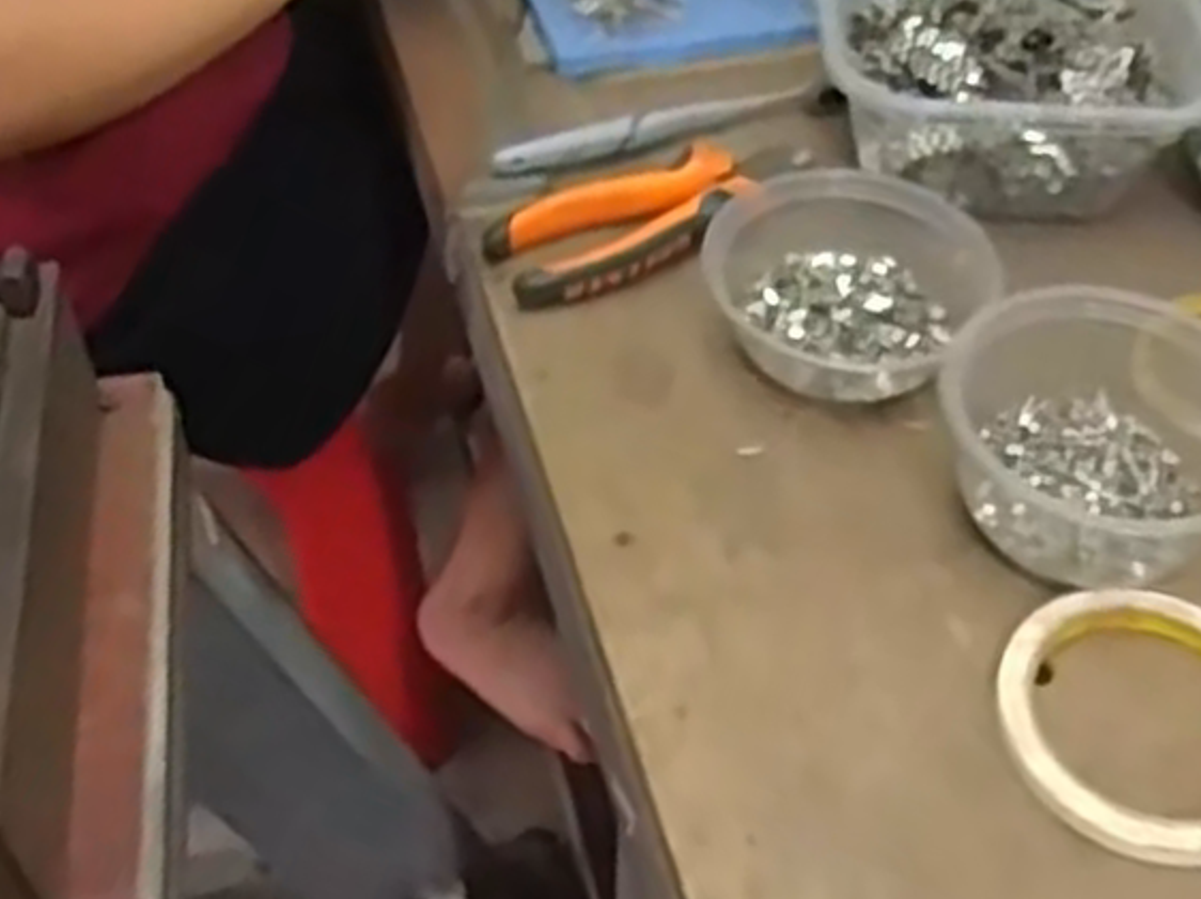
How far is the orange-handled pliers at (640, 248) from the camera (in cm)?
65.0
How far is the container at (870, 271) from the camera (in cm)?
61.0
